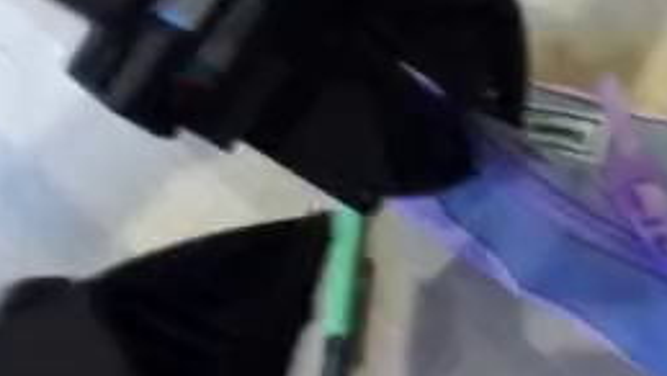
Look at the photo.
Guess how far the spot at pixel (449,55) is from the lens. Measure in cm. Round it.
I'd estimate 27 centimetres.
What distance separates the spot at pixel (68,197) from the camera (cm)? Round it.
Roughly 43 centimetres.
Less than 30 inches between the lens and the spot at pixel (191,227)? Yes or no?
yes
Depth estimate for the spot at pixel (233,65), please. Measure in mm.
Close to 224 millimetres.
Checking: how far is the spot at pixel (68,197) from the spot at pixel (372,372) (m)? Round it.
About 0.15 metres, straight-line.
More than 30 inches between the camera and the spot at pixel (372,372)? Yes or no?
no
